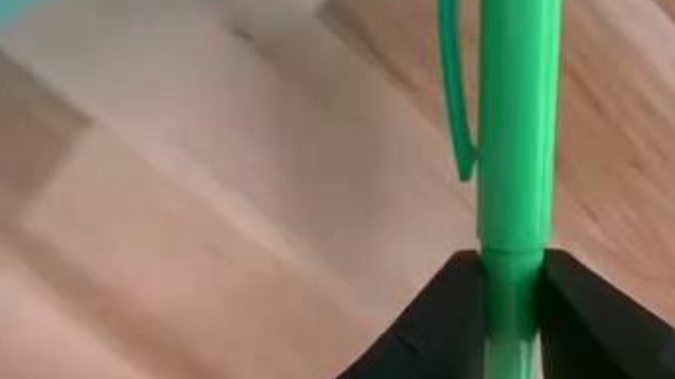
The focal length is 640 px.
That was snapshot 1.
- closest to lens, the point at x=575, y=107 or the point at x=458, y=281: point at x=458, y=281
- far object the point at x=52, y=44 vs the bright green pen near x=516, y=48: point at x=52, y=44
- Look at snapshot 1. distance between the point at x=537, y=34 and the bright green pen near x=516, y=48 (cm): 0.4
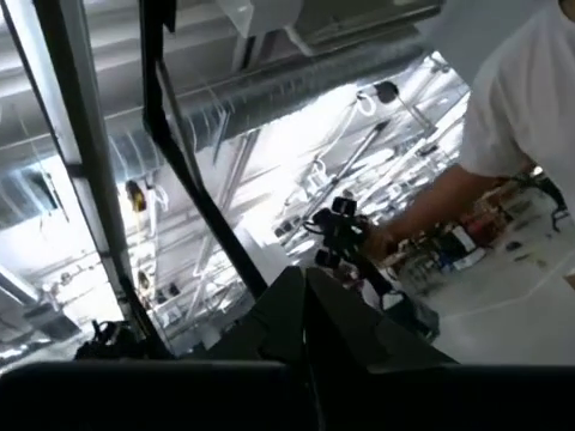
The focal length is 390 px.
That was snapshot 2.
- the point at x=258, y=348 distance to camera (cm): 6.2
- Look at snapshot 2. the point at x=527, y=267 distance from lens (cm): 457.1
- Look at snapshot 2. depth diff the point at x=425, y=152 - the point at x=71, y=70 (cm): 439.0
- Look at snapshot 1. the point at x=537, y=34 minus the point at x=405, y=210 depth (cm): -4.7
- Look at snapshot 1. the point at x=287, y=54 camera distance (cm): 12.4
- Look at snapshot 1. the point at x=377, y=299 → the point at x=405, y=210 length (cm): 2.2
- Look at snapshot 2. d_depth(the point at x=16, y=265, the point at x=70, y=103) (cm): 217.7
